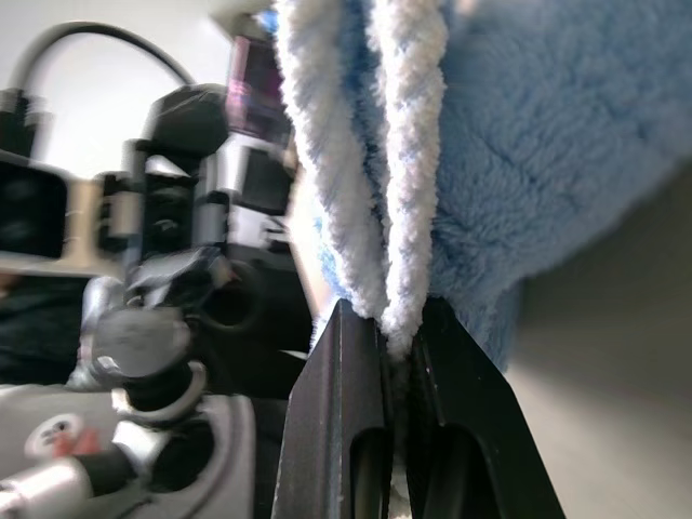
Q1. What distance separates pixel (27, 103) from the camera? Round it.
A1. The depth is 19 centimetres.

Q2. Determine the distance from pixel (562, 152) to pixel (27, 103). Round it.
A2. Approximately 22 centimetres.

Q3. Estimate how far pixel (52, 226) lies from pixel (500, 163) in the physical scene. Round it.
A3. The distance is about 18 centimetres.

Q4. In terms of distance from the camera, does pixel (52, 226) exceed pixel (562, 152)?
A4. Yes.

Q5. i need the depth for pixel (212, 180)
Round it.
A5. 20 centimetres from the camera.

